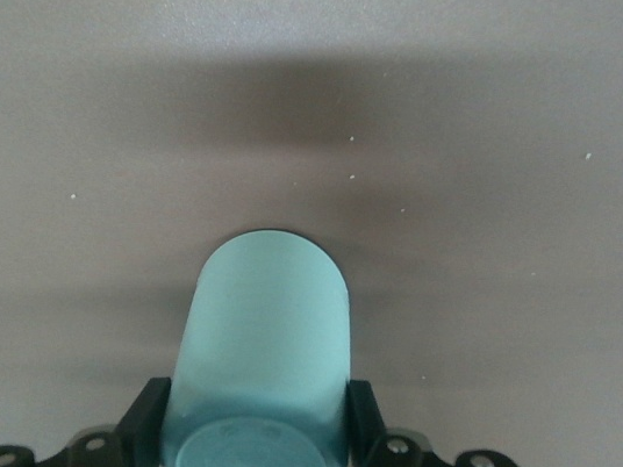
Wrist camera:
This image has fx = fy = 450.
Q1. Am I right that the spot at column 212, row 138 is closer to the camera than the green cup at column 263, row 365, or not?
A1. no

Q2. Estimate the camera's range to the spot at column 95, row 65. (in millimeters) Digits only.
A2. 163

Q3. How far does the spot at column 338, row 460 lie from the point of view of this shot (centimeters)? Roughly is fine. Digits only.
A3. 13

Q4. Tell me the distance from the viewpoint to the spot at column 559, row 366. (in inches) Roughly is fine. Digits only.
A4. 8

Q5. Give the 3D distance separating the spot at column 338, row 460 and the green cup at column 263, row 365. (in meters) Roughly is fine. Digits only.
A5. 0.03

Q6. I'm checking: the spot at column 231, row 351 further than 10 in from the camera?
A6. no

